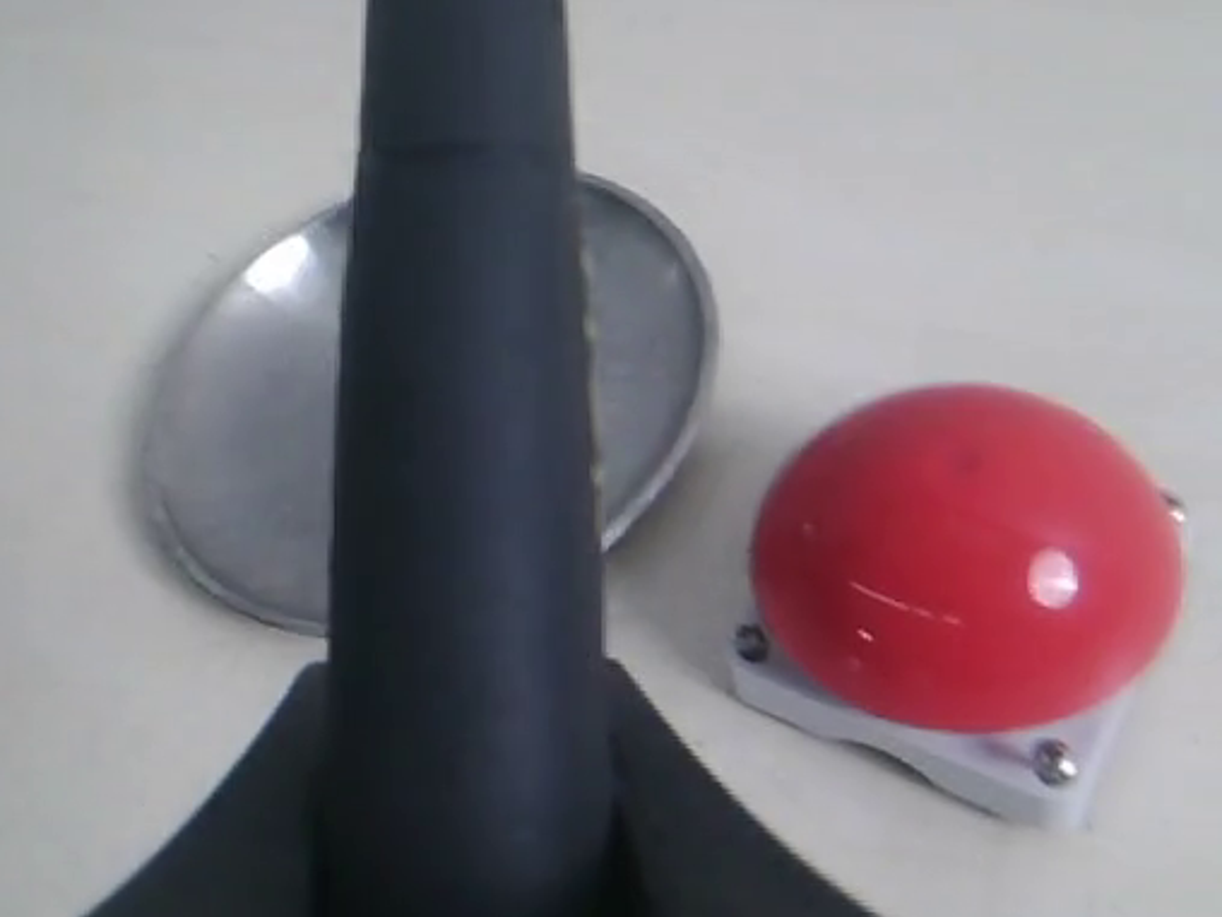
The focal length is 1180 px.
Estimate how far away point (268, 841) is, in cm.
8.1
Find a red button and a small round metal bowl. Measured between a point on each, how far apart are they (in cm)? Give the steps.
Red button: at (968, 566), depth ≈ 25.0 cm
Small round metal bowl: at (236, 472), depth ≈ 41.3 cm
Gap across the image ≈ 18.3 cm
Depth gap = 41.3 - 25.0 = 16.3 cm
Straight-line distance = √(gap across the image² + depth gap²) = √(18.3² + 16.3²) = 24.5 cm
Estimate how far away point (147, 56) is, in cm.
61.3
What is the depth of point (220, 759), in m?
0.35
